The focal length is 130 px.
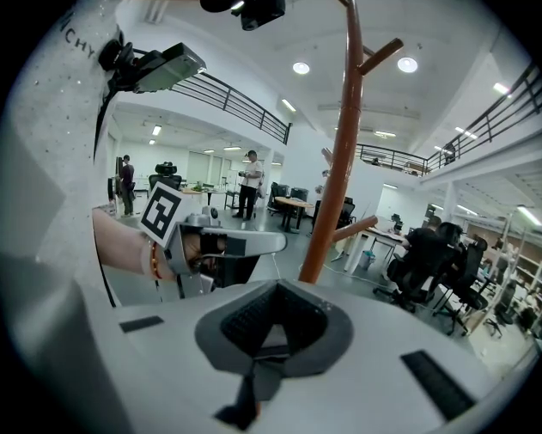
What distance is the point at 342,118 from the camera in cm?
15.2

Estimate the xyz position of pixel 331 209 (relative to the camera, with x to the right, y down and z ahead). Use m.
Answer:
(0.090, -0.011, 0.179)

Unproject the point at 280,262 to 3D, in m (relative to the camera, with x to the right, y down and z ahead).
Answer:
(0.150, 0.736, 2.024)

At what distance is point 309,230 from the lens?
151.91 inches

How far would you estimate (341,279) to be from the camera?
1.713 m

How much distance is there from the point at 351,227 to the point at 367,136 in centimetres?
1040.4

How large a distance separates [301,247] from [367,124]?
8565 mm

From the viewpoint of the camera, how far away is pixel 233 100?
11.008 ft

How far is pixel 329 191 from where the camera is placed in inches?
7.03

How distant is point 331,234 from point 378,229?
2353mm

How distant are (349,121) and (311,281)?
26.6 cm

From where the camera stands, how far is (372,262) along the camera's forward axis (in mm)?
1929

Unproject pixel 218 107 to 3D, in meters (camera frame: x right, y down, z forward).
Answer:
(-1.628, -3.331, 3.122)

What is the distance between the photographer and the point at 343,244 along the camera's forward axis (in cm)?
248.2

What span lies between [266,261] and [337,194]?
194.5 cm

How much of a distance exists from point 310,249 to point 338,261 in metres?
2.498

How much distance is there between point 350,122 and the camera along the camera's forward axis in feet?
0.476

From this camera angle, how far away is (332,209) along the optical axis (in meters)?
0.179
